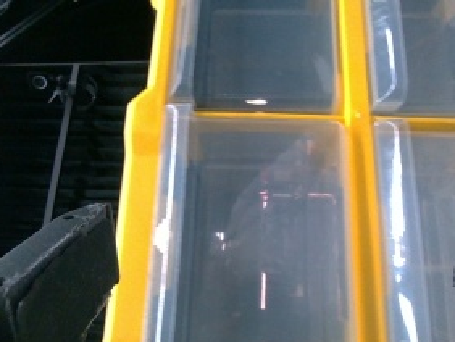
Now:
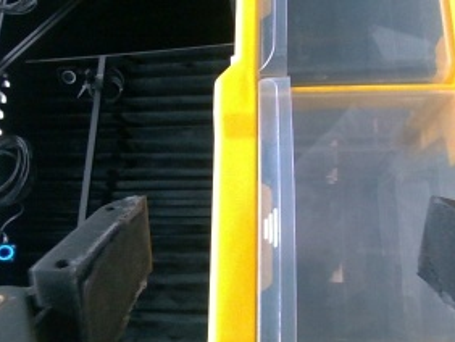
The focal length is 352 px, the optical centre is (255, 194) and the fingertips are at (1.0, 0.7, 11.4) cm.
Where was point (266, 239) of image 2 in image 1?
[159, 247]
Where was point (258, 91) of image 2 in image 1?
[165, 114]
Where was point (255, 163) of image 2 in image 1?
[155, 179]
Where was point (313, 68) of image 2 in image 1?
[224, 94]
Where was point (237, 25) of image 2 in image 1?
[153, 54]
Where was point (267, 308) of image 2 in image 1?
[154, 310]
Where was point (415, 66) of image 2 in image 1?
[314, 97]
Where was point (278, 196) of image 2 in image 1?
[169, 207]
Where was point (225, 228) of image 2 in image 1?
[125, 236]
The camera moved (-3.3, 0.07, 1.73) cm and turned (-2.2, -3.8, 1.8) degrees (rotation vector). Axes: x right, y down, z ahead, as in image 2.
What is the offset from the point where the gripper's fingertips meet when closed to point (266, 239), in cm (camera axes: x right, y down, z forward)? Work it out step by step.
Match in image 1: (159, 247)
Lens distortion: small
Corrected for the turn = (159, 247) rotated by (2.2, 3.8, -1.8) degrees = (186, 235)
Parallax in x = 186 − 266 = -80 px
Pixels from centre = 186 − 255 = -69 px
Depth = (focal length × move right − pixels from centre × move ahead) / parallax = (352 × (-3.3) − (-69) × 1.73) / (-80) = (-1161.6 − (-119.37)) / (-80) = -1042.23 / (-80) = 13.0 cm
Right of the camera = (x − centre x) × depth / focal length = (266 − 255) × 13.0 / 352 = 0.4 cm
Down from the camera = (y − centre y) × depth / focal length = (239 − 194) × 13.0 / 352 = 1.7 cm
From the fingertips = (right, down, depth) − fingertips = (0.4, 1.7, 13.0) − (1.0, 0.7, 11.4) = (-0.6, 1.0, 1.6) cm
Between the fingers? maybe
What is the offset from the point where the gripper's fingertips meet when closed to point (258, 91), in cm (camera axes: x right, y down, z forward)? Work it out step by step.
Match in image 1: (165, 114)
Lens distortion: small
Corrected for the turn = (165, 114) rotated by (2.2, 3.8, -1.8) degrees = (186, 103)
Parallax in x = 186 − 258 = -72 px
Pixels from centre = 186 − 255 = -69 px
Depth = (focal length × move right − pixels from centre × move ahead) / parallax = (352 × (-3.3) − (-69) × 1.73) / (-72) = (-1161.6 − (-119.37)) / (-72) = -1042.23 / (-72) = 14.5 cm
Right of the camera = (x − centre x) × depth / focal length = (258 − 255) × 14.5 / 352 = 0.1 cm
Down from the camera = (y − centre y) × depth / focal length = (91 − 194) × 14.5 / 352 = -4.2 cm
From the fingertips = (right, down, depth) − fingertips = (0.1, -4.2, 14.5) − (1.0, 0.7, 11.4) = (-0.9, -4.9, 3.1) cm
Between the fingers? no
